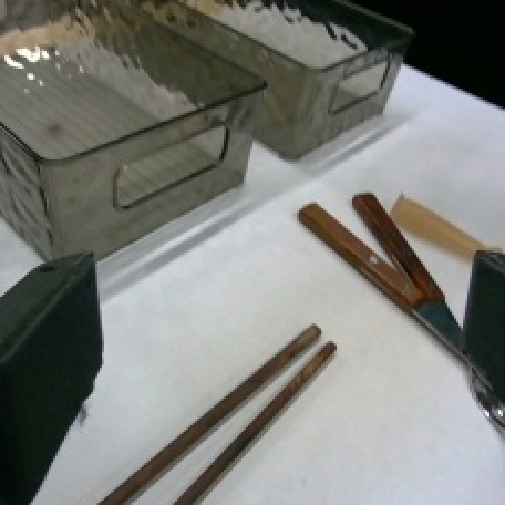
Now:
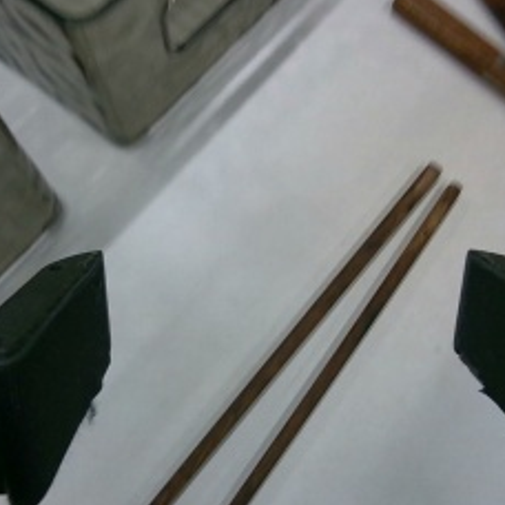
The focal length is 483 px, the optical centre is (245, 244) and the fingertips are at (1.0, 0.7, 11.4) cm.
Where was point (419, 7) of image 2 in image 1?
[318, 217]
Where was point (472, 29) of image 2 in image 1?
[353, 236]
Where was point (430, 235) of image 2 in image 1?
[307, 380]
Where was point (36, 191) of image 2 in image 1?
out of view
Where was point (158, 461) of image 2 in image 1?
out of view
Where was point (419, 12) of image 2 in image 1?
[316, 219]
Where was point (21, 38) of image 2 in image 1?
[6, 180]
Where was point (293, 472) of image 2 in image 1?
out of view
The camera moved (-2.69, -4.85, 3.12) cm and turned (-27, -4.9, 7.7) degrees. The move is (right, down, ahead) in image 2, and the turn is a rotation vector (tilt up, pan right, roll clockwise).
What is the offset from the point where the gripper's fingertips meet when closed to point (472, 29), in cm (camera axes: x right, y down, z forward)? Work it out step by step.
Match in image 1: (353, 236)
Lens distortion: small
With the camera's turn undone = (353, 236) rotated by (27, 4.9, -7.7) degrees = (397, -37)
Parallax in x = 397 - 472 = -75 px
Pixels from centre = 397 - 245 = 152 px
Depth = (focal length · move right - pixels from centre · move ahead) / parallax = (483 · (-2.69) - 152 · 3.12) / (-75) = (-1299.27 - 474.24) / (-75) = -1773.51 / (-75) = 23.6 cm
Right of the camera = (x - centre x) · depth / focal length = (472 - 245) · 23.6 / 483 = 11.1 cm
Down from the camera = (y - centre y) · depth / focal length = (29 - 244) · 23.6 / 483 = -10.5 cm
Offset = (right, down, depth) - fingertips = (11.1, -10.5, 23.6) - (1.0, 0.7, 11.4) = (10.1, -11.2, 12.2) cm
Would closing now pinch that exact spot? no
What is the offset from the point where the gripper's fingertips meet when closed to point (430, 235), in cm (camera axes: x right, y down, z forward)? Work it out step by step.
Match in image 1: (307, 380)
Lens distortion: small
With the camera's turn undone = (307, 380) rotated by (27, 4.9, -7.7) degrees = (351, 136)
Parallax in y = 136 - 235 = -99 px
Pixels from centre = 136 - 244 = -108 px
Depth = (focal length · move down - pixels from centre · move ahead) / parallax = (483 · (-4.85) - (-108) · 3.12) / (-99) = (-2342.55 - (-336.96)) / (-99) = -2005.59 / (-99) = 20.3 cm
Right of the camera = (x - centre x) · depth / focal length = (430 - 245) · 20.3 / 483 = 7.8 cm
Down from the camera = (y - centre y) · depth / focal length = (235 - 244) · 20.3 / 483 = -0.4 cm
Offset = (right, down, depth) - fingertips = (7.8, -0.4, 20.3) - (1.0, 0.7, 11.4) = (6.8, -1.1, 8.9) cm
Would closing now pinch that exact spot? no
